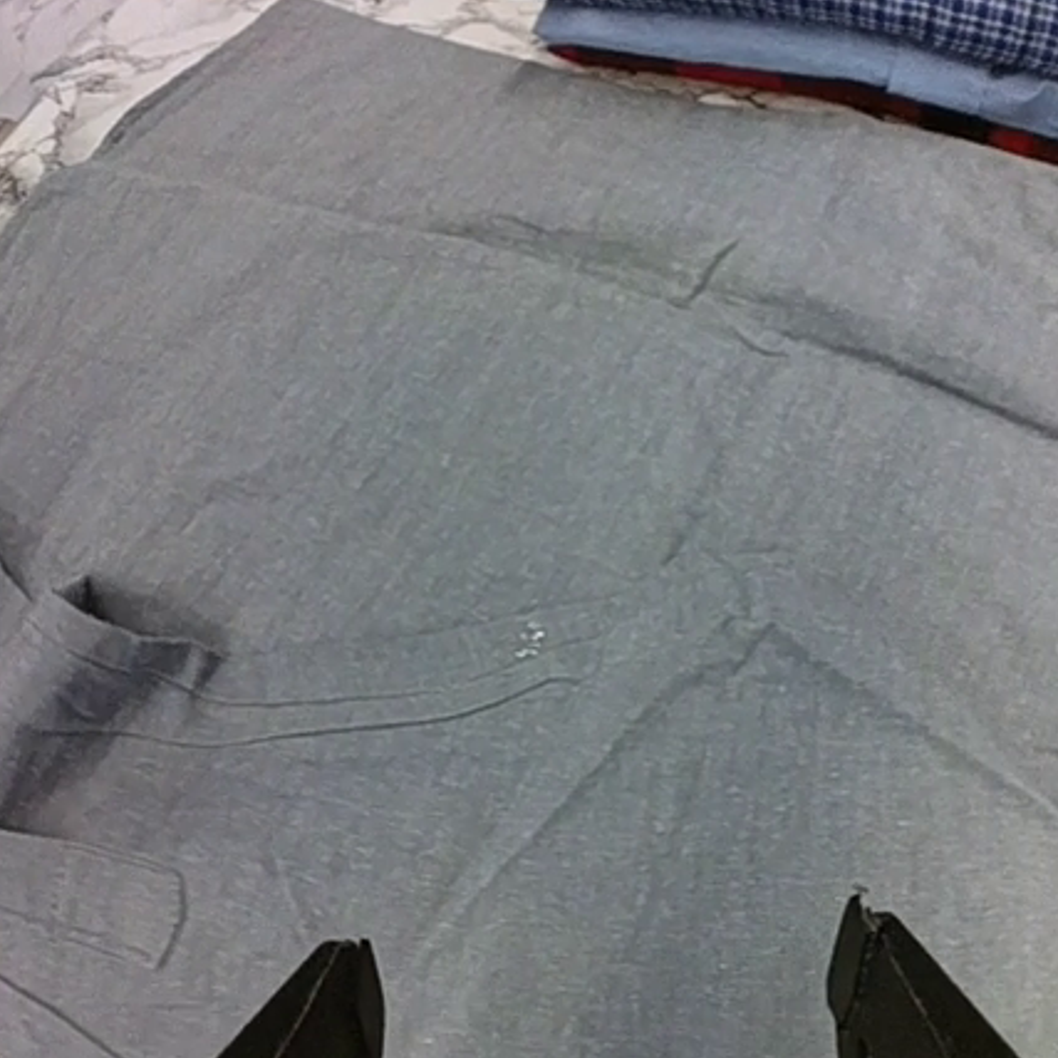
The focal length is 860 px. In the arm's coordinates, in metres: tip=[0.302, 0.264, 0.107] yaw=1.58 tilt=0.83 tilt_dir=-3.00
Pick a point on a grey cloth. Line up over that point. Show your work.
Grey cloth: pixel (524, 526)
Going straight down, the gripper lands at: (642, 930)
Error right in the picture ≈ -0.027 m
Error up in the picture ≈ 0.102 m
Picture right, in the arm's axes = (cos(yaw), sin(yaw)) = (cos(1.58), sin(1.58)) = (-0.009, 1.000)
Picture up, in the arm's axes = (-sin(yaw), cos(yaw)) = (-1.000, -0.009)
Move = error right × picture right + error up × picture up = -0.027 × (-0.009, 1.000) + 0.102 × (-1.000, -0.009) = (-0.102, -0.028) m
Target = tip + move = (0.302, 0.264) + (-0.102, -0.028) = (0.200, 0.236) m
Distance to move = √((-0.102)² + (-0.028)²) = 0.106 m
Lined up before moving (within 0.02 m)? 0.106 ≥ 0.02, so no
